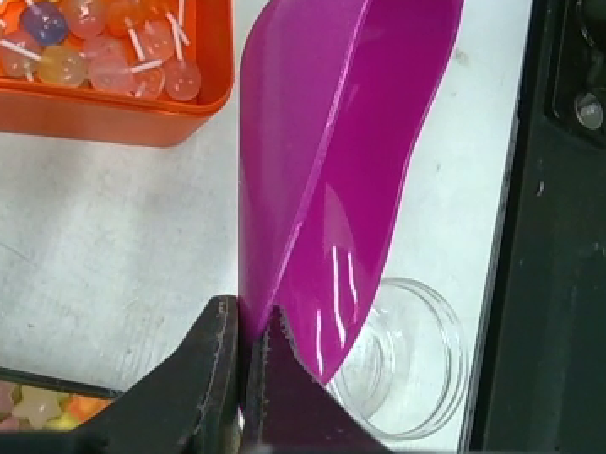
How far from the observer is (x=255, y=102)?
150mm

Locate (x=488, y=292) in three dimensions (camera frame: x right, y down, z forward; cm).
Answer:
(12.8, 4.6, 46.4)

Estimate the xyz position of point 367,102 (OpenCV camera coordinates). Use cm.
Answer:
(1.8, -3.4, 18.5)

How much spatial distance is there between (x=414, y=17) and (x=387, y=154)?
0.037m

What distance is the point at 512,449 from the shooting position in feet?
1.444

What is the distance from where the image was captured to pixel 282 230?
13.0cm

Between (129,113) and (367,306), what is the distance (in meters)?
0.175

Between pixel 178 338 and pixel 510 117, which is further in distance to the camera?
pixel 510 117

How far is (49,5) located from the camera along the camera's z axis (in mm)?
332

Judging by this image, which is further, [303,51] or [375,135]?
[375,135]

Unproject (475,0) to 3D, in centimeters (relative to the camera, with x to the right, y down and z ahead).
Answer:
(12.5, -16.5, 49.3)

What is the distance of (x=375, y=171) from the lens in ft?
0.602

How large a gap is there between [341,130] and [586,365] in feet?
1.247

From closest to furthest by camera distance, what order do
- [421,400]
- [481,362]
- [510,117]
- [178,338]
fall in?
[178,338], [421,400], [481,362], [510,117]

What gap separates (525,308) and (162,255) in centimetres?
26.0

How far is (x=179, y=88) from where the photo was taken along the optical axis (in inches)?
14.08

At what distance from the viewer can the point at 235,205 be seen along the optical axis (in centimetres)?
37.3

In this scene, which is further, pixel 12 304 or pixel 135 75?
pixel 135 75

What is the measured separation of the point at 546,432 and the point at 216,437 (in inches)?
17.16

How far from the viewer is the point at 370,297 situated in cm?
17.6

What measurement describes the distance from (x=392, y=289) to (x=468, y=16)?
21.3 cm

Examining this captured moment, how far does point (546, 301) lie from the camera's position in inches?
18.78

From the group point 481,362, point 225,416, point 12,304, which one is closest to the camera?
point 225,416
